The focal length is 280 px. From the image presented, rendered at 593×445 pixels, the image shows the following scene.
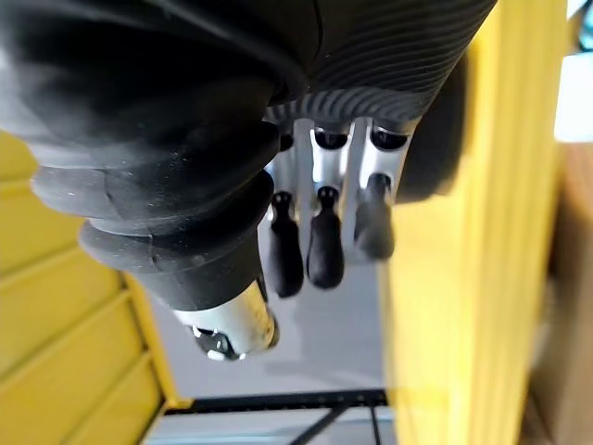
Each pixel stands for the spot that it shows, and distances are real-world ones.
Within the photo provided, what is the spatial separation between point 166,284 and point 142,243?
0.016 m

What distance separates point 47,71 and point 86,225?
0.043 meters

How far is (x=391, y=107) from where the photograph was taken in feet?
0.287

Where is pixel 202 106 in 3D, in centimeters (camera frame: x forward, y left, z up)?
(5.1, 1.6, 2.3)

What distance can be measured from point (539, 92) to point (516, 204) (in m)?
0.061

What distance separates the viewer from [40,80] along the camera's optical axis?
0.126 feet

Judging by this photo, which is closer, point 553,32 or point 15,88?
point 15,88

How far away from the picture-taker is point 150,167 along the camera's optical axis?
0.177 feet

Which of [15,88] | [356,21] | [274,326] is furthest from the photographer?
[274,326]

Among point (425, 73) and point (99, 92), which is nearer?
point (99, 92)

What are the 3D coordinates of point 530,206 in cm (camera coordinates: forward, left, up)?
(16.4, -14.4, 1.6)

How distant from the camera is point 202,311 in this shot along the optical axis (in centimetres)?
8.8

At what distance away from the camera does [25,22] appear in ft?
0.117

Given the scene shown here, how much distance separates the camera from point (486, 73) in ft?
0.489

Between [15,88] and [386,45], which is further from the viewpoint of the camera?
[386,45]

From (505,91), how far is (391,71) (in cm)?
11.9

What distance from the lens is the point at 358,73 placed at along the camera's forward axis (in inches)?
2.92

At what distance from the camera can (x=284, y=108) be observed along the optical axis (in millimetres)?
91

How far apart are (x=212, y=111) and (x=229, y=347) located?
84 millimetres

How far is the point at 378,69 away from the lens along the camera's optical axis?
7.4cm

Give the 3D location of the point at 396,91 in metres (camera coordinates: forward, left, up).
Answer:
(0.082, -0.032, 0.042)

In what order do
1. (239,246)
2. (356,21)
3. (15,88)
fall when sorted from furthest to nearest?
(239,246) → (356,21) → (15,88)
